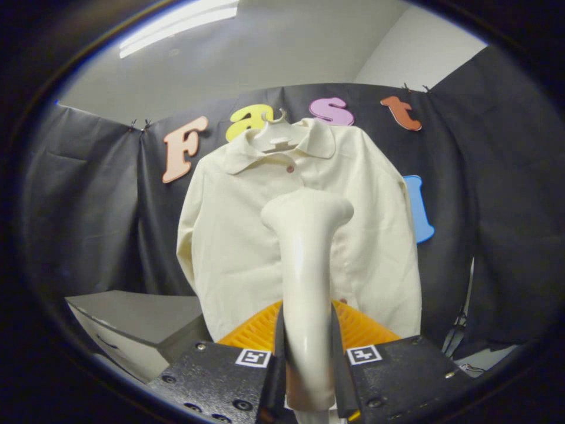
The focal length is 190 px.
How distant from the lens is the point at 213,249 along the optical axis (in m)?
0.321

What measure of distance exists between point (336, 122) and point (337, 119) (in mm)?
27

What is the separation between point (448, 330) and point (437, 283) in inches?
17.01

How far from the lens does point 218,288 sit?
0.298 meters

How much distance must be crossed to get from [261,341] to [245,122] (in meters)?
0.862

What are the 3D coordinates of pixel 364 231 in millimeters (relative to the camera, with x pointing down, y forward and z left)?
(37, 303, -138)

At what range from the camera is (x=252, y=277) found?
0.983ft

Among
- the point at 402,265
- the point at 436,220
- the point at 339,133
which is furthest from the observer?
the point at 436,220

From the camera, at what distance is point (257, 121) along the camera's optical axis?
741 mm

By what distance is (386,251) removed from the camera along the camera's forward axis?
0.288m

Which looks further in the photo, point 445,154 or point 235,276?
point 445,154

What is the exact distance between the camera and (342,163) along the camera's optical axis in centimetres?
35.1

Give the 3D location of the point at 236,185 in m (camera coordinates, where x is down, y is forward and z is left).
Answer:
(-0.057, 0.352, 0.086)

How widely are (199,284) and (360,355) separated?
0.321m

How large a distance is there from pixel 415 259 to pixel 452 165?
684mm

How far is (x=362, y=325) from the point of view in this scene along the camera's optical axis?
0.088 meters

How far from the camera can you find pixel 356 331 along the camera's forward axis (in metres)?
0.083

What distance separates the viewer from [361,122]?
0.710m

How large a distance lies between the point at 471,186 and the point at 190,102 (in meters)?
2.432

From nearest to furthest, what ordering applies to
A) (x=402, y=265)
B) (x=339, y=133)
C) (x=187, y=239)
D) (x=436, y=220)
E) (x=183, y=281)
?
(x=402, y=265) < (x=187, y=239) < (x=339, y=133) < (x=436, y=220) < (x=183, y=281)

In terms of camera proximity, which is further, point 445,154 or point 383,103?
point 383,103

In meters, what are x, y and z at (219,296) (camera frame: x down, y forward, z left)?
(0.164, 0.293, 0.115)

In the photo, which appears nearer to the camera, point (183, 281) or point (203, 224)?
point (203, 224)
